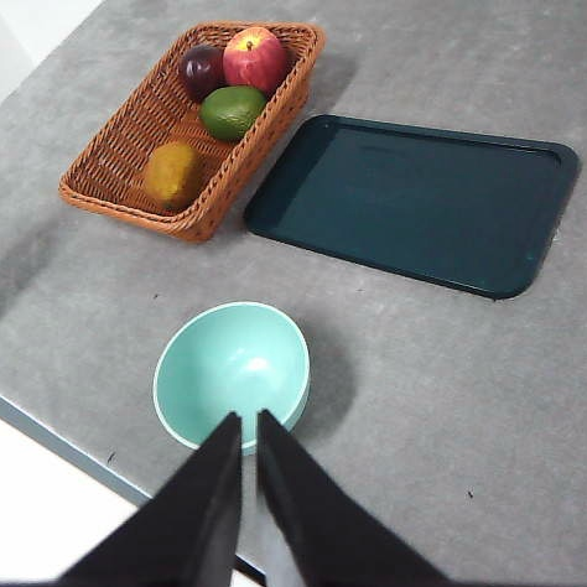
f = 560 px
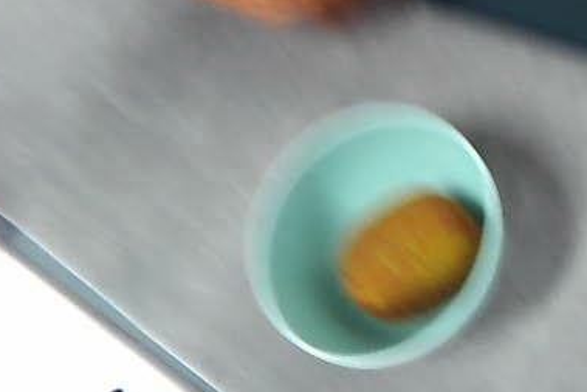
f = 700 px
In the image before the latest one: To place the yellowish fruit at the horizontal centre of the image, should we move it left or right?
right
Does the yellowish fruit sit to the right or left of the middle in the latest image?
right
